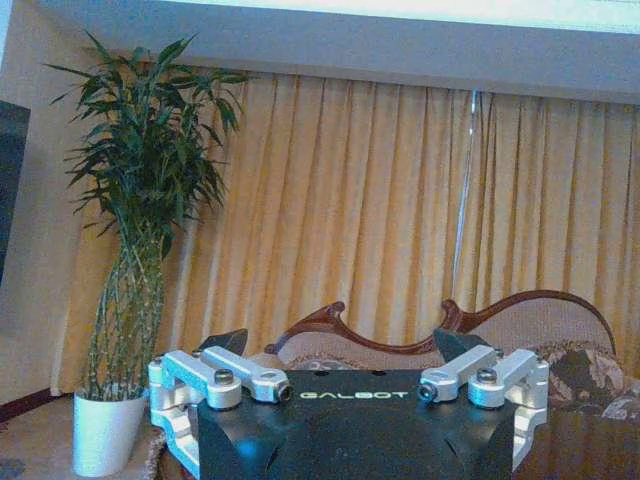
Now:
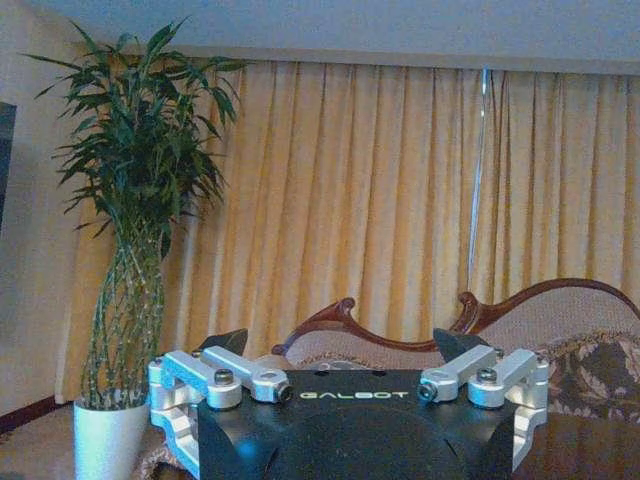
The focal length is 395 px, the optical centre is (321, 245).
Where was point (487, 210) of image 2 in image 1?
[472, 223]
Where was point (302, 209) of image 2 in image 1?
[297, 216]
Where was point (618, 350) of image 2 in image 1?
[584, 357]
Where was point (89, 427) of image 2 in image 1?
[88, 417]
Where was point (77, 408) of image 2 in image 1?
[77, 398]
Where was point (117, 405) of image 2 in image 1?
[116, 397]
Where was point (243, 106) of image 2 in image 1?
[244, 116]
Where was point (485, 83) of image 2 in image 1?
[474, 103]
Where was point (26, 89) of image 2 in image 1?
[41, 94]
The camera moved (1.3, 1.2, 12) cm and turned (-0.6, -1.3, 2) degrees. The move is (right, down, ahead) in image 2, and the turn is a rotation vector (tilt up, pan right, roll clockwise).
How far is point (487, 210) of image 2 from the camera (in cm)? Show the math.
Same point in image 1: (472, 223)
Lens distortion: small
Without the rotation = (472, 223) rotated by (0.6, 1.3, -2) degrees = (482, 213)
Parallax in x = 482 − 487 = -5 px, too small to triangulate
Depth ≈ 238.1 cm
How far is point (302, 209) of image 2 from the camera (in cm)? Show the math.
Same point in image 1: (297, 216)
Lens distortion: small
Without the rotation = (297, 216) rotated by (0.6, 1.3, -2) degrees = (305, 213)
Parallax in y = 213 − 209 = 4 px, too small to triangulate
Depth ≈ 248.4 cm
